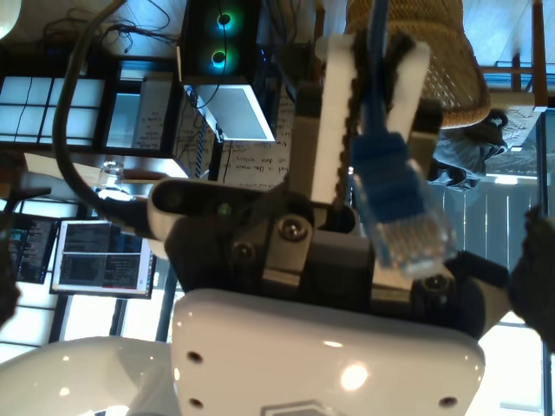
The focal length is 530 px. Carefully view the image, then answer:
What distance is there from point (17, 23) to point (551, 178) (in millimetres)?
2679

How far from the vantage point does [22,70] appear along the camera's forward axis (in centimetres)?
266.4

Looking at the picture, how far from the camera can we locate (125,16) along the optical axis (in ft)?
7.391

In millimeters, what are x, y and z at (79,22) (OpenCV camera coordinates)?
(-858, -829, 2332)

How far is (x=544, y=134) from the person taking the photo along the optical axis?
2.568 metres

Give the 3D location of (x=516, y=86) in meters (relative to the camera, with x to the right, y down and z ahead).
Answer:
(0.959, -0.499, 2.121)

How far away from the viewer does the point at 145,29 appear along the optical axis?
2.327 meters

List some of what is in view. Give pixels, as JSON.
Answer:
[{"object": "clear plug", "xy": [401, 209]}]

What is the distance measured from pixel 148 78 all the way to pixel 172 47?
0.769ft

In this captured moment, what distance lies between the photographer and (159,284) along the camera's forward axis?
2624 mm

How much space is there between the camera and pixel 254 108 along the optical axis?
185.7 cm

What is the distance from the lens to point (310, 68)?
2.037 m

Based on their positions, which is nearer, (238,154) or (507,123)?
(507,123)

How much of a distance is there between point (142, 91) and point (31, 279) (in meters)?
1.014

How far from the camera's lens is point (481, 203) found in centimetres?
310.6

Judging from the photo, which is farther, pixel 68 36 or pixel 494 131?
pixel 68 36

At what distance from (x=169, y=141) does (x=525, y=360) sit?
2.342 metres

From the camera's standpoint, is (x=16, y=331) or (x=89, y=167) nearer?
(x=89, y=167)
